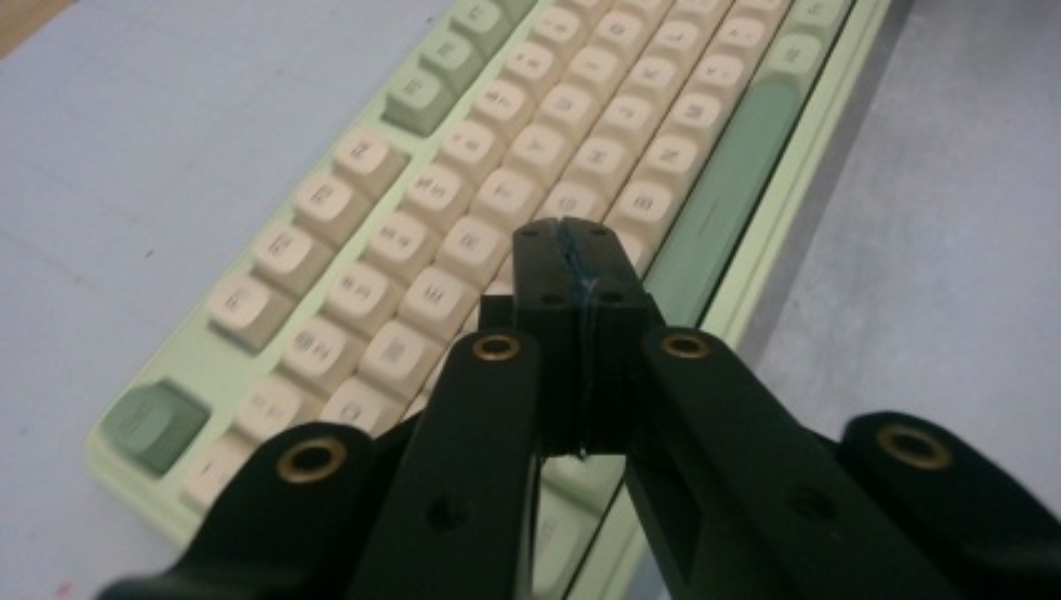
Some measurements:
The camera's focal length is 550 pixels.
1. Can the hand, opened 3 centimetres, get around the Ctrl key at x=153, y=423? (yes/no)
yes
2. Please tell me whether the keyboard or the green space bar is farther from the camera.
the keyboard
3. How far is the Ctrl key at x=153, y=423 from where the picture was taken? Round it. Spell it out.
fourteen centimetres
